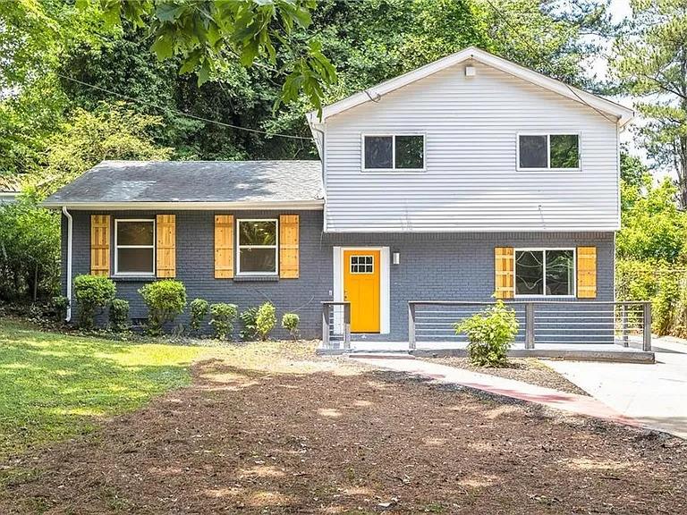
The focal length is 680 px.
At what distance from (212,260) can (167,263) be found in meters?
0.98

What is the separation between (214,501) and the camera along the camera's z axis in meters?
4.18

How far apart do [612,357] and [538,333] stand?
7.32 ft

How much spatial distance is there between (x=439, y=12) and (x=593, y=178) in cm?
1314

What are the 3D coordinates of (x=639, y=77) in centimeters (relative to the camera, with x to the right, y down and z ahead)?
(1393, -849, 3184)

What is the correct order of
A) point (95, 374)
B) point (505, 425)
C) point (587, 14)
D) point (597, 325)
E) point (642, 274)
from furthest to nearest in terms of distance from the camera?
point (587, 14), point (642, 274), point (597, 325), point (95, 374), point (505, 425)

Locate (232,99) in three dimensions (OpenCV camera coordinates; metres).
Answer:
(-4.44, -6.30, 26.95)

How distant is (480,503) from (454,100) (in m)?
11.6

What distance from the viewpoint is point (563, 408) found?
756cm

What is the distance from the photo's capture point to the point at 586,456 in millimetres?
5465

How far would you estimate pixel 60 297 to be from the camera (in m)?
14.5

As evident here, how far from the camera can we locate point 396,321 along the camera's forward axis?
48.2ft

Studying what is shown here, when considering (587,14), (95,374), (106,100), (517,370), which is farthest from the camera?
(587,14)

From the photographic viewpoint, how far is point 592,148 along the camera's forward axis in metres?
14.5

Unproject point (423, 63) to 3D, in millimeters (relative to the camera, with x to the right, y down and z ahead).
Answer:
(2745, -6670, 23172)

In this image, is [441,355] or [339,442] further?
[441,355]

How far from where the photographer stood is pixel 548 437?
20.1 ft

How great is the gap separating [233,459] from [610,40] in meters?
33.7

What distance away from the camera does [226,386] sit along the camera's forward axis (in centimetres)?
847

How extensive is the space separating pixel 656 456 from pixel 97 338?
34.8ft

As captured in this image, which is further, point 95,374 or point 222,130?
point 222,130

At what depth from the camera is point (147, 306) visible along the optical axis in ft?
47.8

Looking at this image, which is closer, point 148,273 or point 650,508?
point 650,508
